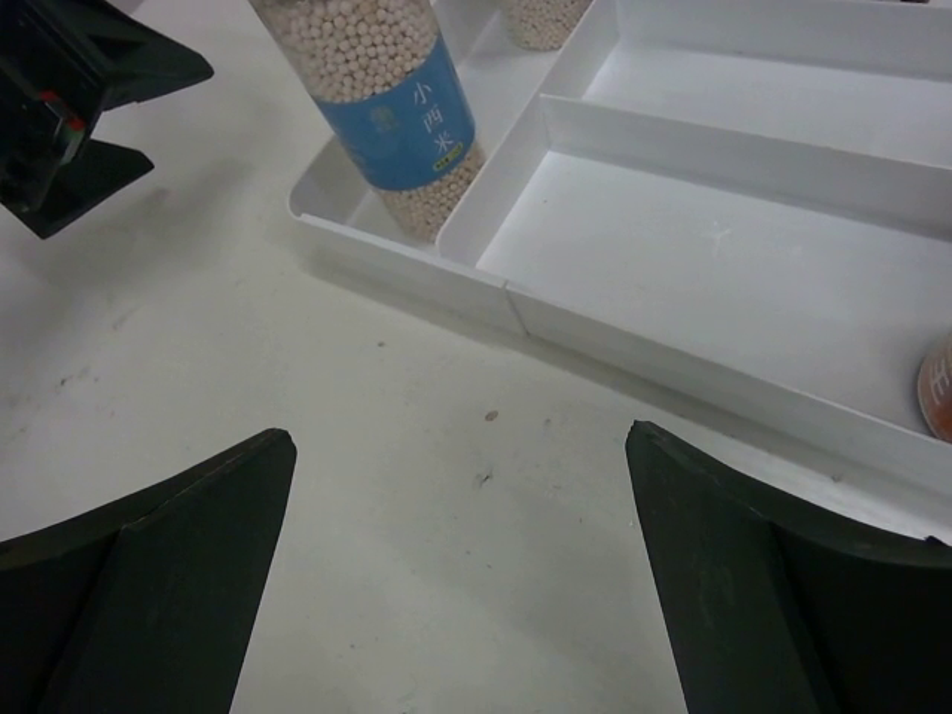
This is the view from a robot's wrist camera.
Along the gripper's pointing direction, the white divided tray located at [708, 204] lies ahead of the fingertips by 14 centimetres.
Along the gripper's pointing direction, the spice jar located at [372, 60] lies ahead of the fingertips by 14 centimetres.
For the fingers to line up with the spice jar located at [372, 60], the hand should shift 3 centimetres to the left.
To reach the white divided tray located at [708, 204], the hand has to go right.
